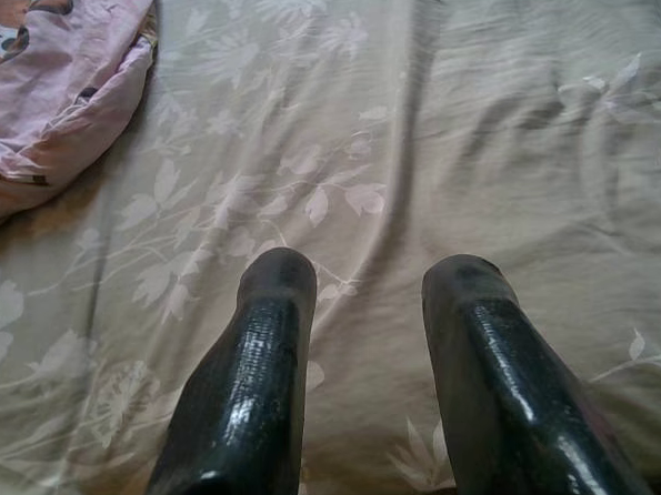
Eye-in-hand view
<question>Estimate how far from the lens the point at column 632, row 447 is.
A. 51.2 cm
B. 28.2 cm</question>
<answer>B</answer>
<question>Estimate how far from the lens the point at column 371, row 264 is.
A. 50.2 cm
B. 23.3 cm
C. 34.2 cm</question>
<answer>C</answer>
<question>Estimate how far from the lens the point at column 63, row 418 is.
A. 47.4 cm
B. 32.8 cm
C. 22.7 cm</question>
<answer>B</answer>
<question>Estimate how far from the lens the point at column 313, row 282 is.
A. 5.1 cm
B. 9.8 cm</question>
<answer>B</answer>
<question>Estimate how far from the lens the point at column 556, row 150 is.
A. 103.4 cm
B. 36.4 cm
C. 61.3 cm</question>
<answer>B</answer>
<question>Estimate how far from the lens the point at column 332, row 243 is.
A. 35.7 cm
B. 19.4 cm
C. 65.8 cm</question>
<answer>A</answer>
